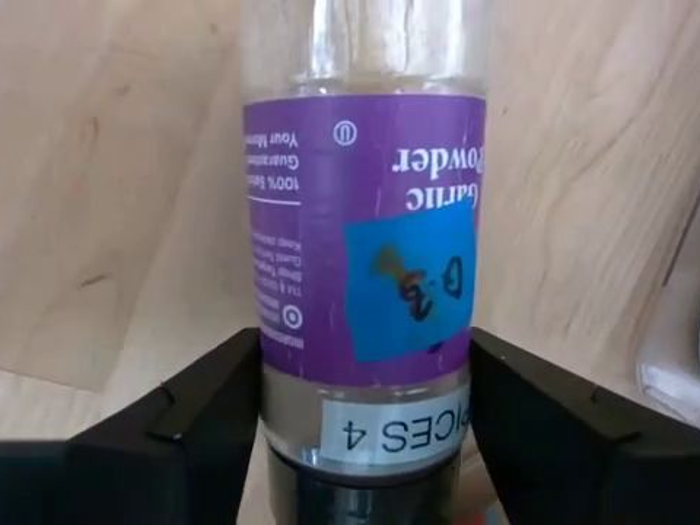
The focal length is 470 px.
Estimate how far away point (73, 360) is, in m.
0.109
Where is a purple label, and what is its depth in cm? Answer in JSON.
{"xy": [363, 161], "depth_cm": 7.4}
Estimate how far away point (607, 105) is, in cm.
12.6
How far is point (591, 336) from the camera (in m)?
0.143
